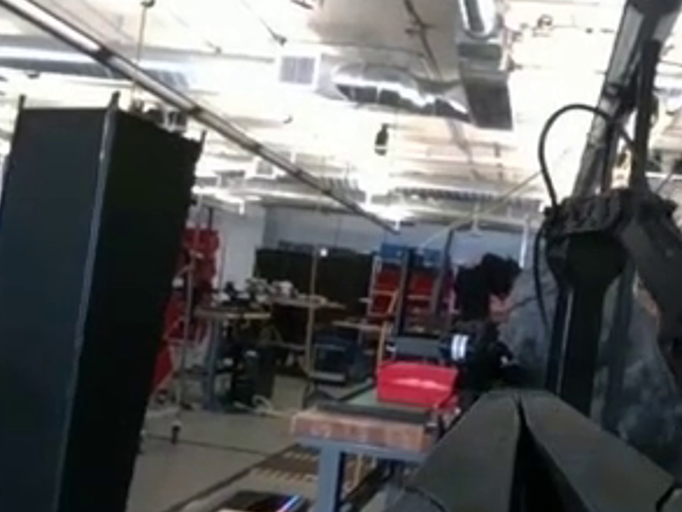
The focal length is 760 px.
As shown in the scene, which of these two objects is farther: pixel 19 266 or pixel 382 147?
pixel 382 147

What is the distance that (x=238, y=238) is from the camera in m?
5.76

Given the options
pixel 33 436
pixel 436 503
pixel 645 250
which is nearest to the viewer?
pixel 436 503

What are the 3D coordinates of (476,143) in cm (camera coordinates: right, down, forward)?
(98.2, -81.1, 539.8)

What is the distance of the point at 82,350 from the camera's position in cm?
304.8

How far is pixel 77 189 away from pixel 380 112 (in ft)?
9.33

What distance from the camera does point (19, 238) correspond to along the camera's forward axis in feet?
10.47

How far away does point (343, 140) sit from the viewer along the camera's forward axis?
5.62 m

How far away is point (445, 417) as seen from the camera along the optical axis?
6.013ft

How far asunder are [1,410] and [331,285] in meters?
2.70

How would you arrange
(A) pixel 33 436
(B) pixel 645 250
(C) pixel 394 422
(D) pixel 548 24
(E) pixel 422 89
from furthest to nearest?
1. (E) pixel 422 89
2. (D) pixel 548 24
3. (A) pixel 33 436
4. (C) pixel 394 422
5. (B) pixel 645 250

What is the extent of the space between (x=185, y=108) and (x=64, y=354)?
2848 millimetres

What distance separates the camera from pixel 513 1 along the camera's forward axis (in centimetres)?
399.8

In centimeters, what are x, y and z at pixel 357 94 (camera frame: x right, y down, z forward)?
(13.2, -110.9, 530.2)

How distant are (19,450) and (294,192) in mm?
3004

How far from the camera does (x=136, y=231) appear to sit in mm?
3268

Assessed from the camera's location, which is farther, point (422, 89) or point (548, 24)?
point (422, 89)

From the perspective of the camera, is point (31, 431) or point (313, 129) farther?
point (313, 129)

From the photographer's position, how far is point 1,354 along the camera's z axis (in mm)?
3155

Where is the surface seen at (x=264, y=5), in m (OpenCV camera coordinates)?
(-0.446, -1.523, 4.809)

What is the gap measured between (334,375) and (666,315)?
4.98 metres

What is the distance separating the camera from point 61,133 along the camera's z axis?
3.18 m

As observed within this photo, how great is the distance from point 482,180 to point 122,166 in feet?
9.57
